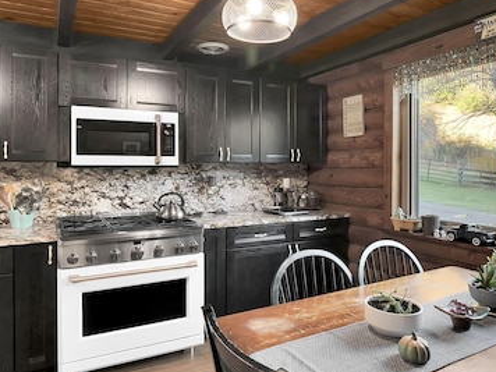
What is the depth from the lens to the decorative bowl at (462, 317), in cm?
141.0
